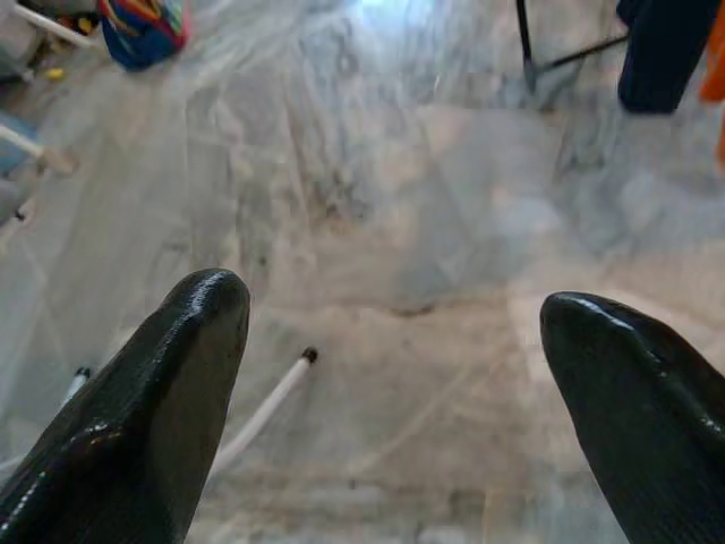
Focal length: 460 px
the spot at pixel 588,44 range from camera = 1019 millimeters
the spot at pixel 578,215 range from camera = 860 millimeters
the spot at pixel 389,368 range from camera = 839 millimeters
